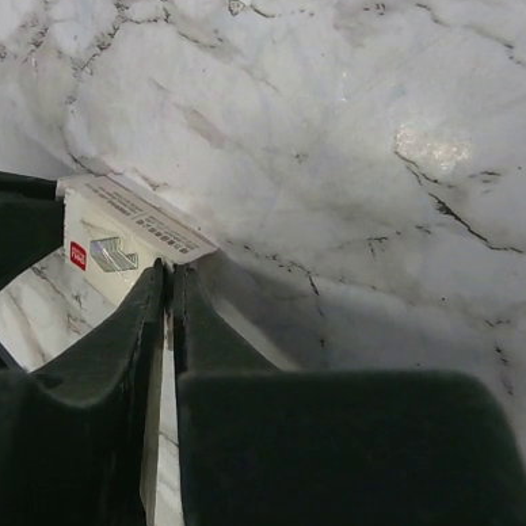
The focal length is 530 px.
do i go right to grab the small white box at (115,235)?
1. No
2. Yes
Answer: 1.
